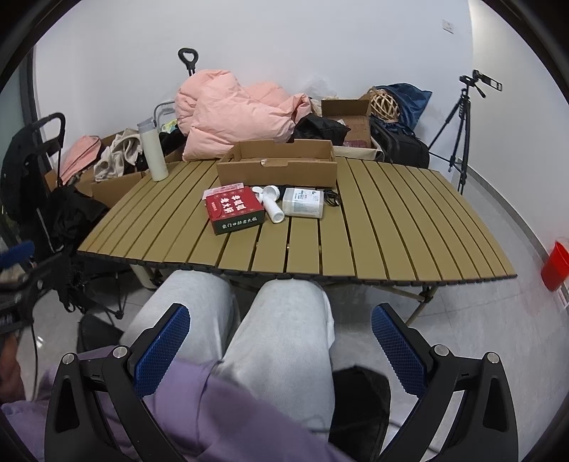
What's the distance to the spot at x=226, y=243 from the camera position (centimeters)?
40.8
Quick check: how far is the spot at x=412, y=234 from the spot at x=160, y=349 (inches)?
18.7
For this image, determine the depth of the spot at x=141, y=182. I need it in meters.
0.663
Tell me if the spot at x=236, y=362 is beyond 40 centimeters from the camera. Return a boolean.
false
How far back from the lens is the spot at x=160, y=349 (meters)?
0.072
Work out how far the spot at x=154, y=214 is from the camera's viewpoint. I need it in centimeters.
49.8
